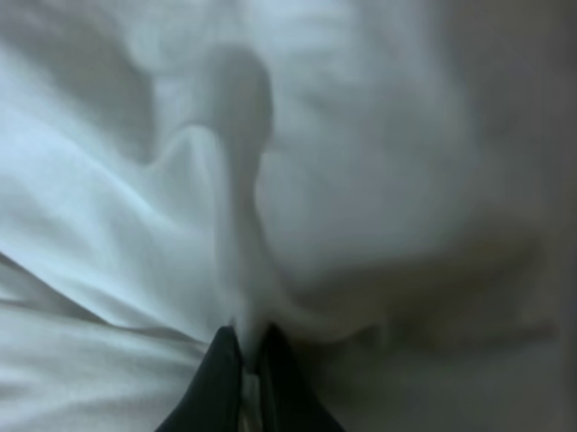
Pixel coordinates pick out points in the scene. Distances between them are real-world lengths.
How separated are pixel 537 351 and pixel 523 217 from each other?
3.2 cm

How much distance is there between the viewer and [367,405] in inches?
3.99

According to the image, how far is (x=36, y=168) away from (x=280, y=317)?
3.45 inches

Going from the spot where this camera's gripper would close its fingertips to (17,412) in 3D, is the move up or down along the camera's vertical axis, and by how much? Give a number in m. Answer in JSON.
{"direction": "down", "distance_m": 0.025}

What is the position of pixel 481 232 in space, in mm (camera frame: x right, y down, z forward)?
(47, 4, 101)

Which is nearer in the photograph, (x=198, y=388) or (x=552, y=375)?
(x=198, y=388)

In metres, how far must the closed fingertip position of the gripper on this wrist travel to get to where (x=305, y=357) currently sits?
0.02

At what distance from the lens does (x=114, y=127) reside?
11.0cm

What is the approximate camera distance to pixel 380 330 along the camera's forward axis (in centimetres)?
10.4

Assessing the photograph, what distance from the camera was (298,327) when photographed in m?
0.10

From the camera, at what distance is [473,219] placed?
0.10 m

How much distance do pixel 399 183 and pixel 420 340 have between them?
0.04 m

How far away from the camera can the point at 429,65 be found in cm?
10.6

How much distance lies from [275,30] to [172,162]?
0.05m

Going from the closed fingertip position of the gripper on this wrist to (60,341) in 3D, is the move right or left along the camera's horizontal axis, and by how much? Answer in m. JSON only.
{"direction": "left", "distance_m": 0.058}

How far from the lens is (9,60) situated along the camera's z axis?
0.373ft

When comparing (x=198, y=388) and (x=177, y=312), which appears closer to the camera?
(x=198, y=388)

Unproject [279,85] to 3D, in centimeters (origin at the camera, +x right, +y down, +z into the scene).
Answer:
(-0.3, -3.7, 11.0)

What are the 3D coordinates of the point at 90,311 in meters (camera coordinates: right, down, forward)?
(-0.058, 0.028, 0.109)

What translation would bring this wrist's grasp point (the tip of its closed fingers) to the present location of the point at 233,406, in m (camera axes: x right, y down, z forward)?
(0.001, -0.005, -0.035)

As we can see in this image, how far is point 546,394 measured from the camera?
0.322ft

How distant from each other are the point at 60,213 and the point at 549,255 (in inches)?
5.26

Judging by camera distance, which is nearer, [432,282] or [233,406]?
[233,406]

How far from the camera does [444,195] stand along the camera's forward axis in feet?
0.34

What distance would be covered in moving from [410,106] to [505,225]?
0.124 ft
